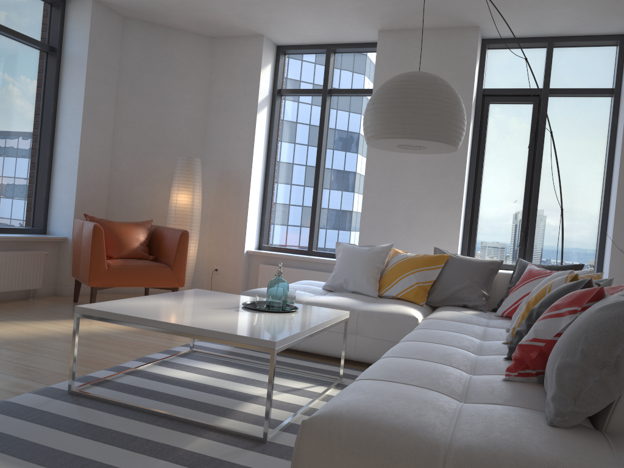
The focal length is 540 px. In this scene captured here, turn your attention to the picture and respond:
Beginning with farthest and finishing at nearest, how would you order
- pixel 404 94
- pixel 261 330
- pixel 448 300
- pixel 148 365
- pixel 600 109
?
1. pixel 600 109
2. pixel 448 300
3. pixel 148 365
4. pixel 404 94
5. pixel 261 330

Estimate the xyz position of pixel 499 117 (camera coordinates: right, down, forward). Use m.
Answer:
(1.93, -1.20, 5.55)

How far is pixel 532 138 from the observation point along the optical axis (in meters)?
5.34

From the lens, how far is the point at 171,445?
2.18 metres

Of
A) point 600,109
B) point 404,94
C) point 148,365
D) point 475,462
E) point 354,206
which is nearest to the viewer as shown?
point 475,462

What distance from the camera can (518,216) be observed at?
547 cm

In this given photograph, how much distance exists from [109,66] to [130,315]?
4.02 meters

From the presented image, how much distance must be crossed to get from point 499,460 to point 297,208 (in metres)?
5.09

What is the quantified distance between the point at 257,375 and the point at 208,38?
14.3 feet

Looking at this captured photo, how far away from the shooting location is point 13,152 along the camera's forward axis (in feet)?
17.2

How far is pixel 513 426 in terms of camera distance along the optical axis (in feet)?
4.96

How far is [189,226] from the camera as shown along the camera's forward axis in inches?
224

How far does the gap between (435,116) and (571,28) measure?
3.07 m

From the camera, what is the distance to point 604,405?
5.17ft

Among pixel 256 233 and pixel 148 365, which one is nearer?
pixel 148 365

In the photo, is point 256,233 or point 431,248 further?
point 256,233

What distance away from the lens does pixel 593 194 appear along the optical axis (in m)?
5.24

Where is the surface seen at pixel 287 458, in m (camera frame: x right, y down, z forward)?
(-0.10, 0.90, 2.16)

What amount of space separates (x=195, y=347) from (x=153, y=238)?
190cm

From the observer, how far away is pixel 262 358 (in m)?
3.70

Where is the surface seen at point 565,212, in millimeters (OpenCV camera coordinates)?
(2501, -207, 5325)

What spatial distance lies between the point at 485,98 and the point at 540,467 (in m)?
4.83

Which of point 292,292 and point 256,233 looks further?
point 256,233
